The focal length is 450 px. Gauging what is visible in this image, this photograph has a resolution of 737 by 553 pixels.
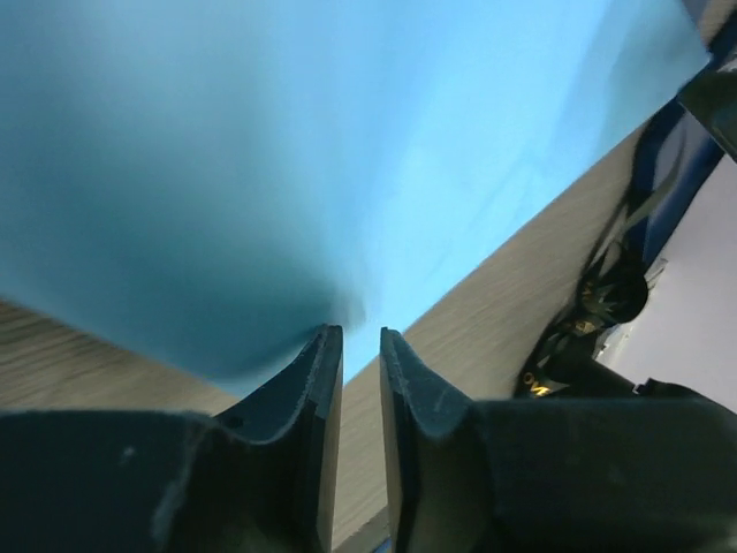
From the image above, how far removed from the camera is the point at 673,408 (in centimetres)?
3.5

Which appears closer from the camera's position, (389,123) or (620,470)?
(620,470)

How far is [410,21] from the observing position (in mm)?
121

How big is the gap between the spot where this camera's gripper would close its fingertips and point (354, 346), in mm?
29

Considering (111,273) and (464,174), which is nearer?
(111,273)

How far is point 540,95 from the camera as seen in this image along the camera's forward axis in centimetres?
18.6

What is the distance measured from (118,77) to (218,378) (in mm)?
85

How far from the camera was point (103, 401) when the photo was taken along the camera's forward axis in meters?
0.112

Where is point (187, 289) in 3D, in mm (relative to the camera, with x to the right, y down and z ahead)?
(-46, 3, 113)

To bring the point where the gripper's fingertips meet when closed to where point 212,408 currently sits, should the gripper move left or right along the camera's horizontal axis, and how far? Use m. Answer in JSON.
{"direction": "left", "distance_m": 0.046}

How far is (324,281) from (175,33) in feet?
0.267

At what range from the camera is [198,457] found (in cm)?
3.2

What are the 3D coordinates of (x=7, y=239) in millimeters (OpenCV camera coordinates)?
(-66, -7, 82)

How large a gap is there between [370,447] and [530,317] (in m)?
0.158

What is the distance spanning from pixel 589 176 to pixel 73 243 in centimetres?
27.2

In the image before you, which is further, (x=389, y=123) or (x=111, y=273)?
(x=389, y=123)

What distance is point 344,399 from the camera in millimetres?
197

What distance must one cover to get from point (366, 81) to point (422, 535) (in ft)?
0.350

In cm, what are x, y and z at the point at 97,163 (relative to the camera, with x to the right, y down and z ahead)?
(-5.2, -2.2, 8.6)

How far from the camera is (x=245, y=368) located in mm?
141

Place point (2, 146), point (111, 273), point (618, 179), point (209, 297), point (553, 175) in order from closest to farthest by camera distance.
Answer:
point (2, 146) → point (111, 273) → point (209, 297) → point (553, 175) → point (618, 179)

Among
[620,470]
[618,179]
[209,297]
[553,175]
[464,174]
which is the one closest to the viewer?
[620,470]

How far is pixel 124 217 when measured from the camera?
94 mm

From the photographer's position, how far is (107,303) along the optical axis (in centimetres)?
10.0

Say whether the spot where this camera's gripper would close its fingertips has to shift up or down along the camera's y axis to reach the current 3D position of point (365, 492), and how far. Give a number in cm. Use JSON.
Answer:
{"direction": "down", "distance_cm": 10.9}

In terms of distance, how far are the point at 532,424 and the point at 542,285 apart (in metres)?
0.300

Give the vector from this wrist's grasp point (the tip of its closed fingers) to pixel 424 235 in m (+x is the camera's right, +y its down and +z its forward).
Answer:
(0.024, -0.035, 0.025)
